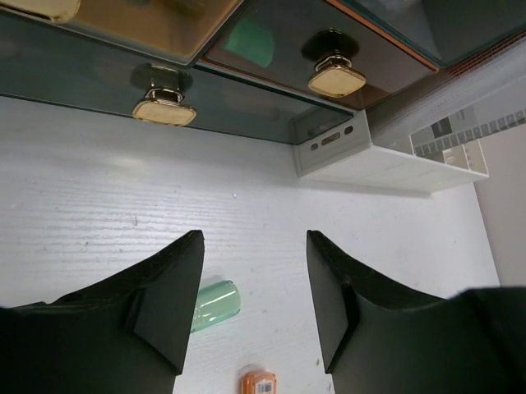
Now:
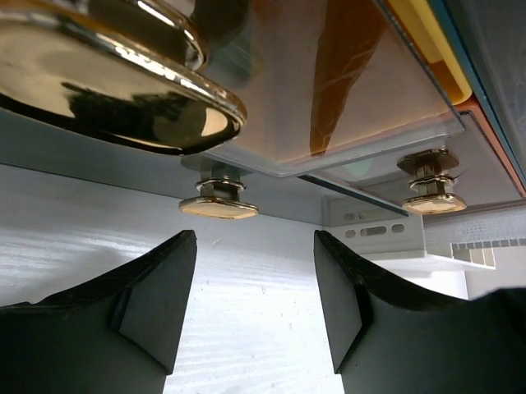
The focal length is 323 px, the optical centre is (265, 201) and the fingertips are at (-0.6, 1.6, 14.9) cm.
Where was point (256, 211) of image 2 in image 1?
[194, 112]
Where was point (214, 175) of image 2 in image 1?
[155, 84]
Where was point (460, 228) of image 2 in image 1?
[405, 119]
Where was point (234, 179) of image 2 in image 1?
[173, 87]
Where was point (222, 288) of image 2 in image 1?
[193, 192]
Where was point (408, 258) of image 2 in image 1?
[358, 152]
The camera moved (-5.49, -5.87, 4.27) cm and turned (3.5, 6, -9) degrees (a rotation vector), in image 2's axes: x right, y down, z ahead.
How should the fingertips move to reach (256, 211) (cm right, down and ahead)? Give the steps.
In image 1: (194, 112)
Lens distortion: small
With the camera's turn undone = (194, 112) rotated by (-3.5, -6, 9) degrees = (173, 118)
Disparity in y = 118 − 211 = -93 px
Pixels from centre = 118 − 201 = -83 px
Depth = (focal length × move down − pixels from centre × move ahead) ÷ disparity = (323 × (-5.87) − (-83) × 4.27) ÷ (-93) = (-1896.01 − (-354.41)) ÷ (-93) = -1541.6 ÷ (-93) = 16.6 cm
Right of the camera = (x − centre x) × depth ÷ focal length = (256 − 265) × 16.6 ÷ 323 = -0.5 cm
Down from the camera = (y − centre y) × depth ÷ focal length = (211 − 201) × 16.6 ÷ 323 = 0.5 cm
Offset = (right, down, depth) − fingertips = (-0.5, 0.5, 16.6) − (-0.6, 1.6, 14.9) = (0.1, -1.1, 1.7) cm
Between the fingers? no
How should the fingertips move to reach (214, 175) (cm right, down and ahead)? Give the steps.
In image 1: (155, 84)
Lens distortion: small
With the camera's turn undone = (155, 84) rotated by (-3.5, -6, 9) degrees = (138, 83)
Disparity in y = 83 − 175 = -92 px
Pixels from centre = 83 − 201 = -118 px
Depth = (focal length × move down − pixels from centre × move ahead) ÷ disparity = (323 × (-5.87) − (-118) × 4.27) ÷ (-92) = (-1896.01 − (-503.86)) ÷ (-92) = -1392.15 ÷ (-92) = 15.1 cm
Right of the camera = (x − centre x) × depth ÷ focal length = (214 − 265) × 15.1 ÷ 323 = -2.4 cm
Down from the camera = (y − centre y) × depth ÷ focal length = (175 − 201) × 15.1 ÷ 323 = -1.2 cm
Offset = (right, down, depth) − fingertips = (-2.4, -1.2, 15.1) − (-0.6, 1.6, 14.9) = (-1.8, -2.8, 0.2) cm
Between the fingers? no
